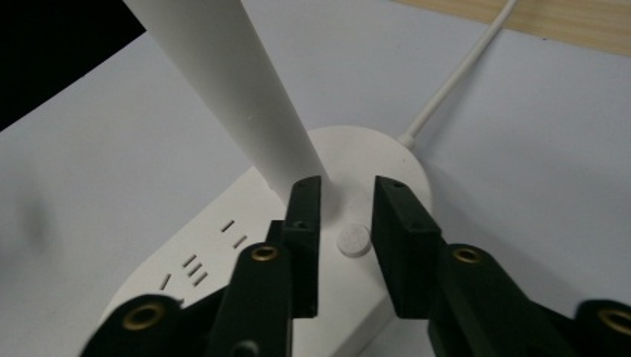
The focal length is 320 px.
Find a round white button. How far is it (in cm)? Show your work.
Location: (353, 240)
Opposite edges: (353, 223), (353, 256)
Apparent size = 256 - 223 = 33 px
Actual size ≈ 1.4 cm
Distance = focal length × actual size / apparent size = 320 × 1.4 / 33 = 13.6 cm
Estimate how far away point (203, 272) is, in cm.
15.0
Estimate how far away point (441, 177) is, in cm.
17.3
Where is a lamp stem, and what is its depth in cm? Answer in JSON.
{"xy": [223, 82], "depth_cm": 8.2}
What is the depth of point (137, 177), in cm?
25.5
